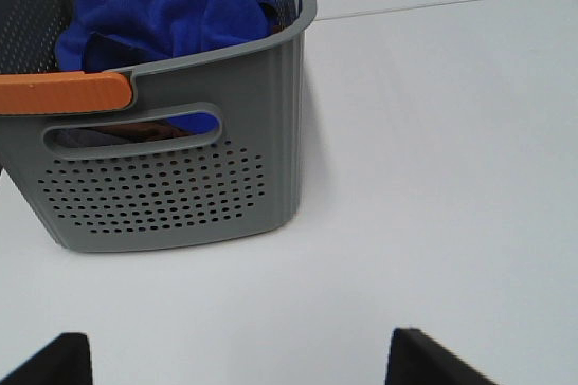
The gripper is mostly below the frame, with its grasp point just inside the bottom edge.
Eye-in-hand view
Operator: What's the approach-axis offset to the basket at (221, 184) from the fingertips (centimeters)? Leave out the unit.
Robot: 29
